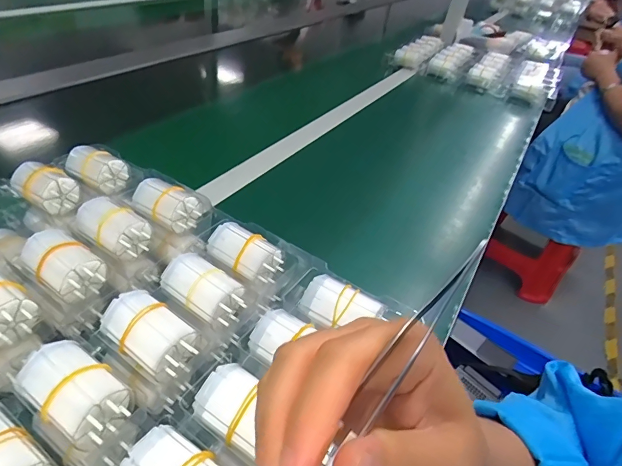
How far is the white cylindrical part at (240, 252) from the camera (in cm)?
34.0
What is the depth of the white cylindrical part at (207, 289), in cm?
30.8
